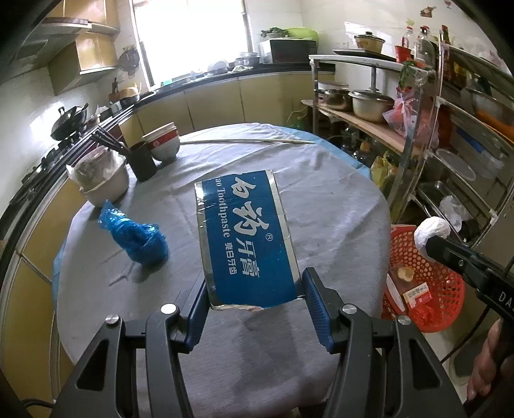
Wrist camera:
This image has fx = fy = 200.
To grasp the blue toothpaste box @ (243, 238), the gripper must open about 2.1in.
